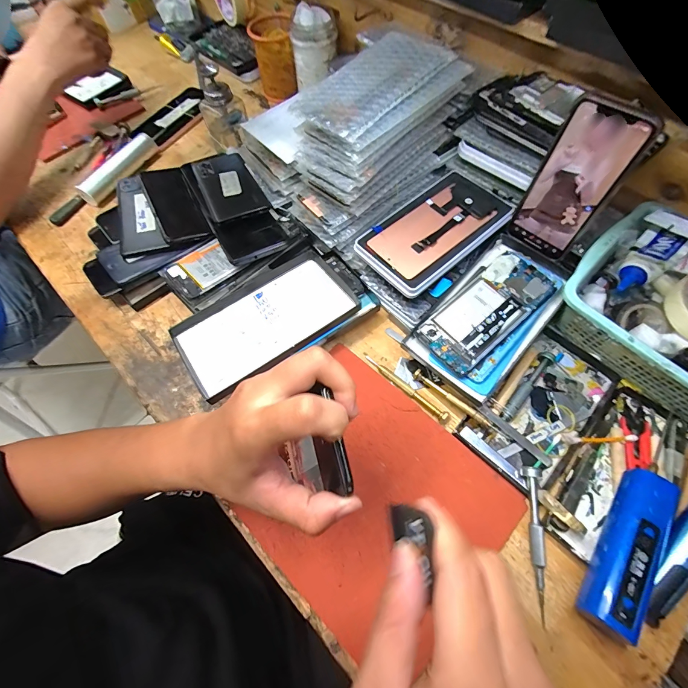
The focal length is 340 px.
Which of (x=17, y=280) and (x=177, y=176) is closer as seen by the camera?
(x=177, y=176)

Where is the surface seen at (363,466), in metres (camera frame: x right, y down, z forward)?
(0.020, 0.125, 0.344)

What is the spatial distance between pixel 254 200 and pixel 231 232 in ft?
0.17

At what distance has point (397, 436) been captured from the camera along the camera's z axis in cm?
35.6

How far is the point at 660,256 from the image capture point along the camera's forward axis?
36.9 cm

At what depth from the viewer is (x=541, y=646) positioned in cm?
28.1

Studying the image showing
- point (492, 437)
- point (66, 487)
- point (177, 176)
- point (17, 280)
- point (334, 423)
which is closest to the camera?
point (334, 423)

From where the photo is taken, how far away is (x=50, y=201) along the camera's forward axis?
1.670ft

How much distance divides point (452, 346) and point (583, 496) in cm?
19.0

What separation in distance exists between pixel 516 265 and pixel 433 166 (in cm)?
16.4

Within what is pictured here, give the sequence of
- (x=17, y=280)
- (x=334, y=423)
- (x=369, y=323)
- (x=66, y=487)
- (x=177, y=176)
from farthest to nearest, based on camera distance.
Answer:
(x=17, y=280) > (x=177, y=176) > (x=369, y=323) > (x=66, y=487) > (x=334, y=423)

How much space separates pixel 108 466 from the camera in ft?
0.91

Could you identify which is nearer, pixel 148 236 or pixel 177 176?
pixel 148 236

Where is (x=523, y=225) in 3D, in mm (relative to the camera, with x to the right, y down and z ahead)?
(212, -140, 399)

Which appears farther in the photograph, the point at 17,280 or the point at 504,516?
the point at 17,280

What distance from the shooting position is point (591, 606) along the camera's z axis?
26.0 centimetres

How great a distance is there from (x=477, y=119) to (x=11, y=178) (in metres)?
0.55

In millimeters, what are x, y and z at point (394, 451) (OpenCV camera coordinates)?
(52, 111, 349)

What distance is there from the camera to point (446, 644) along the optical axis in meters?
0.13

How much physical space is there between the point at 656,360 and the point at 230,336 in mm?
420

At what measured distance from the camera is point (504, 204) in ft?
1.35

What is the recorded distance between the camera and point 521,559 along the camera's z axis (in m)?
0.31

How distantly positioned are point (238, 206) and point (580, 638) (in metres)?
0.56
